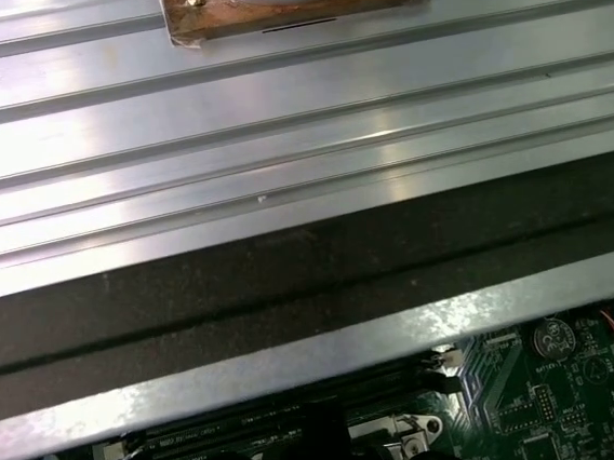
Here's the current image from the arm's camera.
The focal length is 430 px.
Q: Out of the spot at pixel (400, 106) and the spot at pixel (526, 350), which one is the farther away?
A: The spot at pixel (400, 106).
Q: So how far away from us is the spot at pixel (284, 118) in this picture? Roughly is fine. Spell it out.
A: Two hundred forty-three millimetres.
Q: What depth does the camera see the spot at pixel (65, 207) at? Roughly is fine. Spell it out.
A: Two hundred twenty-five millimetres.
